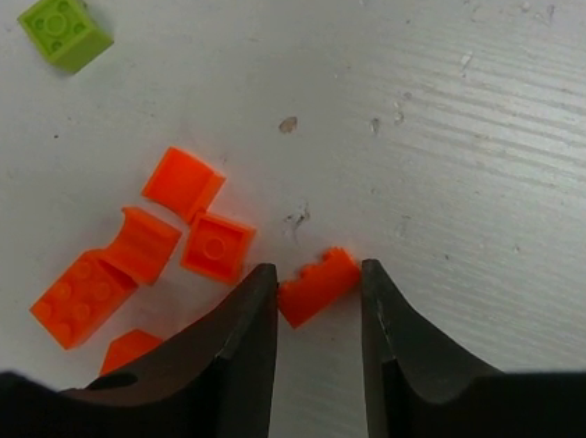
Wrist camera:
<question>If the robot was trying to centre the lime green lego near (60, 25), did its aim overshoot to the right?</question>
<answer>Yes.</answer>
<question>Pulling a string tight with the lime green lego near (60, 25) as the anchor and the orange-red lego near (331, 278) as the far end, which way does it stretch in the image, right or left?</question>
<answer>Right.</answer>
